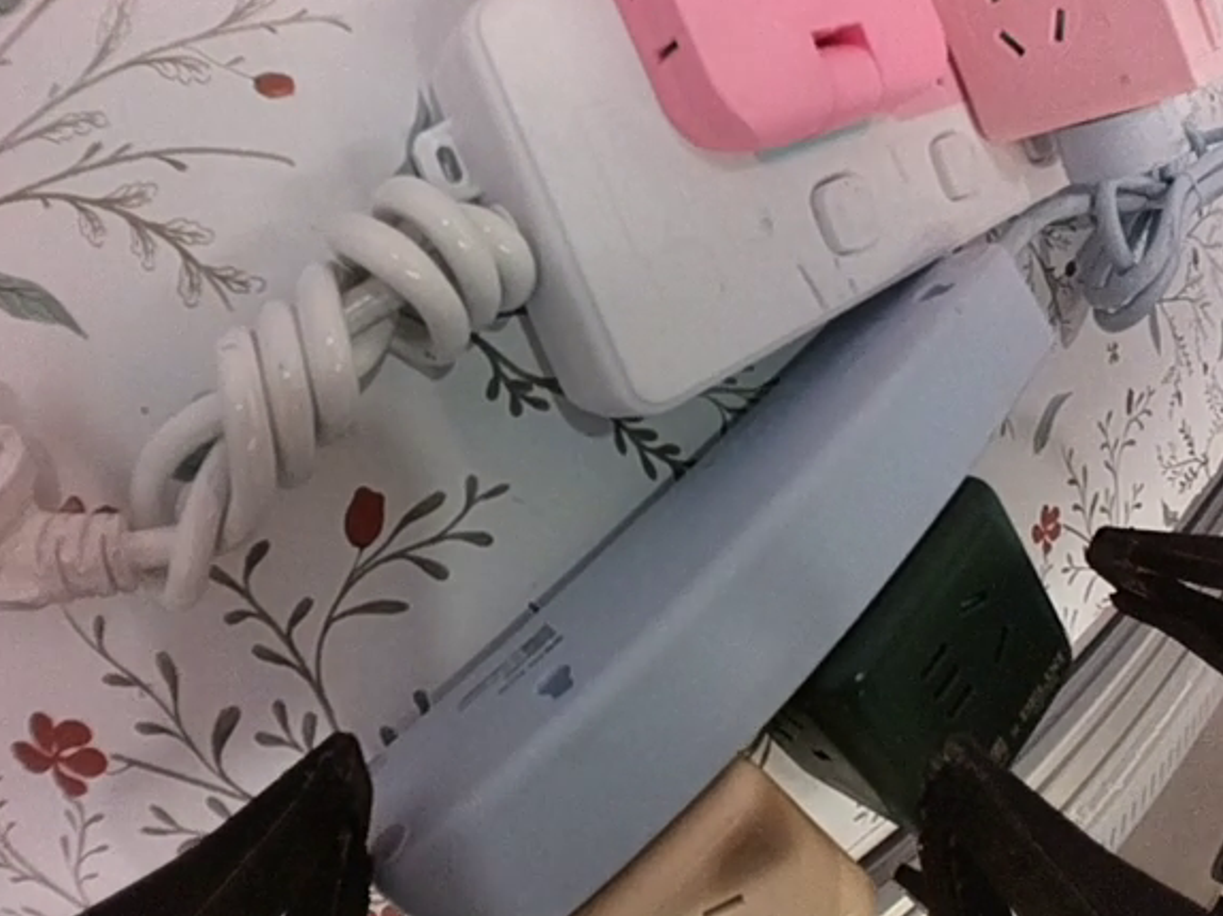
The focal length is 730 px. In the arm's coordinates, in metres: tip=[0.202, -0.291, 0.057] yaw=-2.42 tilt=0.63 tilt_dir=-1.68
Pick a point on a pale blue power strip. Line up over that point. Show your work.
Pale blue power strip: pixel (550, 765)
Where the gripper would land: (631, 769)
Offset right in the image ≈ -0.011 m
Offset up in the image ≈ 0.002 m
Image right, in the arm's axes = (cos(yaw), sin(yaw)) = (cos(-2.42), sin(-2.42)) = (-0.751, -0.661)
Image up, in the arm's axes = (-sin(yaw), cos(yaw)) = (0.661, -0.751)
Move = offset right × image right + offset up × image up = -0.011 × (-0.751, -0.661) + 0.002 × (0.661, -0.751) = (0.010, 0.006) m
New position = tip + move = (0.202, -0.291) + (0.010, 0.006) = (0.212, -0.285) m
Distance to move = √(0.010² + 0.006²) = 0.012 m
Lined up before the move (within 0.02 m)? 0.012 < 0.02, so yes
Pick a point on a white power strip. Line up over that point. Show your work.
White power strip: pixel (687, 260)
Where the gripper would land: (631, 769)
Offset right in the image ≈ 0.021 m
Offset up in the image ≈ 0.077 m
Image right, in the arm's axes = (cos(yaw), sin(yaw)) = (cos(-2.42), sin(-2.42)) = (-0.751, -0.661)
Image up, in the arm's axes = (-sin(yaw), cos(yaw)) = (0.661, -0.751)
Move = offset right × image right + offset up × image up = 0.021 × (-0.751, -0.661) + 0.077 × (0.661, -0.751) = (0.035, -0.072) m
New position = tip + move = (0.202, -0.291) + (0.035, -0.072) = (0.237, -0.363) m
Distance to move = √(0.035² + (-0.072)²) = 0.080 m
Lined up before the move (within 0.02 m)? 0.080 ≥ 0.02, so no
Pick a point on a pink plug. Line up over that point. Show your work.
Pink plug: pixel (783, 24)
Where the gripper would land: (631, 769)
Offset right in the image ≈ 0.031 m
Offset up in the image ≈ 0.118 m
Image right, in the arm's axes = (cos(yaw), sin(yaw)) = (cos(-2.42), sin(-2.42)) = (-0.751, -0.661)
Image up, in the arm's axes = (-sin(yaw), cos(yaw)) = (0.661, -0.751)
Move = offset right × image right + offset up × image up = 0.031 × (-0.751, -0.661) + 0.118 × (0.661, -0.751) = (0.055, -0.109) m
New position = tip + move = (0.202, -0.291) + (0.055, -0.109) = (0.257, -0.400) m
Distance to move = √(0.055² + (-0.109)²) = 0.122 m
Lined up before the move (within 0.02 m)? 0.122 ≥ 0.02, so no
